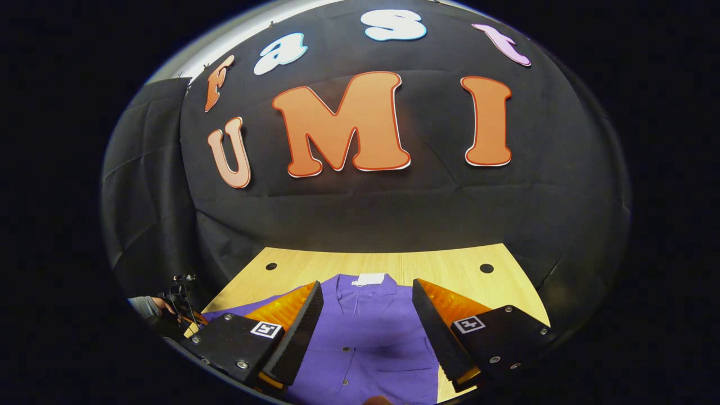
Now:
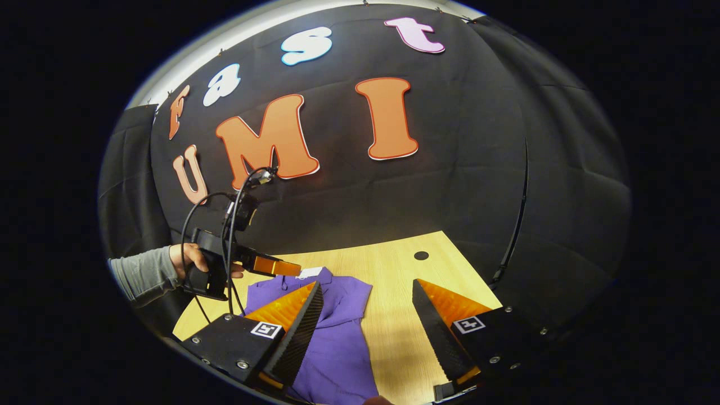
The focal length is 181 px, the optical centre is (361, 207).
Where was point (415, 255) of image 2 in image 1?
[480, 267]
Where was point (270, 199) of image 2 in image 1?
[337, 192]
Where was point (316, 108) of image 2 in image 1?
[414, 93]
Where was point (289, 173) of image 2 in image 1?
[371, 164]
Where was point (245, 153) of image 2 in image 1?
[312, 133]
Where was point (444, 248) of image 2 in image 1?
[507, 263]
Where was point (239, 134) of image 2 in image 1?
[307, 108]
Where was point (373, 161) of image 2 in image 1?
[468, 165]
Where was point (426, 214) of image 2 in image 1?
[496, 226]
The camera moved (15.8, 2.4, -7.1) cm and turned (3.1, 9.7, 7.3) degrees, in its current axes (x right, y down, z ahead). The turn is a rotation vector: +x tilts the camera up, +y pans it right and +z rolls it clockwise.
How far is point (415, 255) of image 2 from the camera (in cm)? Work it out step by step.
In image 1: (480, 267)
Lens distortion: too large to triangulate
Estimated depth ≈ 61.4 cm
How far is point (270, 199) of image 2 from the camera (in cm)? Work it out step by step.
In image 1: (337, 192)
Lens distortion: too large to triangulate
Estimated depth ≈ 58.4 cm
